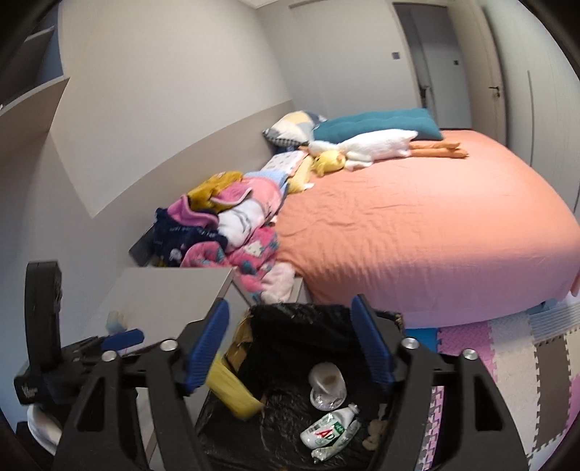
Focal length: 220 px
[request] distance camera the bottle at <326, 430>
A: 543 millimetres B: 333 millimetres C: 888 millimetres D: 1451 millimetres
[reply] B
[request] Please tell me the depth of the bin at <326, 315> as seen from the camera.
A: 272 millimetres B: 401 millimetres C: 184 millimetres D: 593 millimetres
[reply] B
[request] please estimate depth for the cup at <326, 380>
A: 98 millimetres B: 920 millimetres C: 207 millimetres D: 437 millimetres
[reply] D
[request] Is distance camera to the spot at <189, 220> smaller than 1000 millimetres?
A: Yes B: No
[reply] A
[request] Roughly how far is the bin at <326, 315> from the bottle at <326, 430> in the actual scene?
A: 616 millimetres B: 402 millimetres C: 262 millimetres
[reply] C
